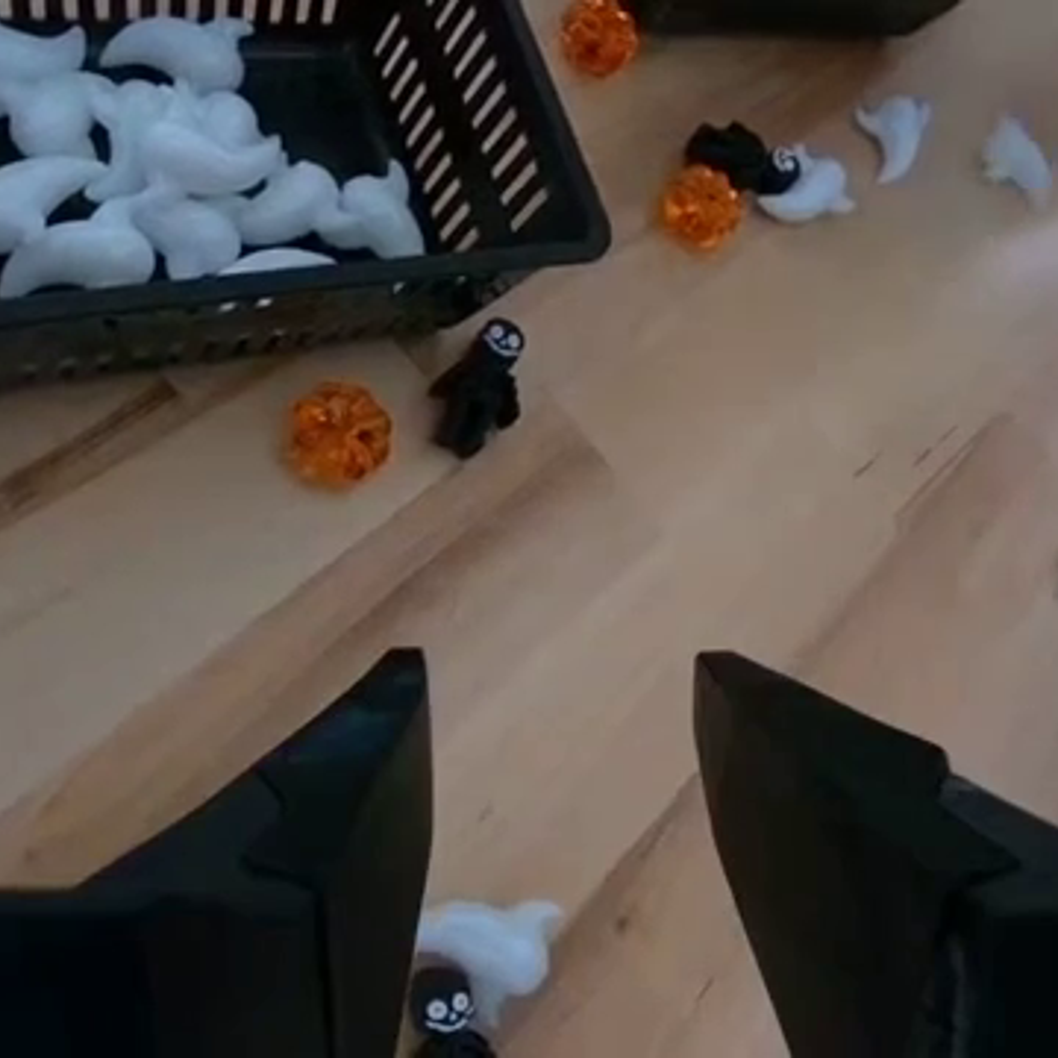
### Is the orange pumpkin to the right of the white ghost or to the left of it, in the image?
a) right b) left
b

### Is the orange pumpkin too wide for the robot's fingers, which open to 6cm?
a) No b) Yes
a

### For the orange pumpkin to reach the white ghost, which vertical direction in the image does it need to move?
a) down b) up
a

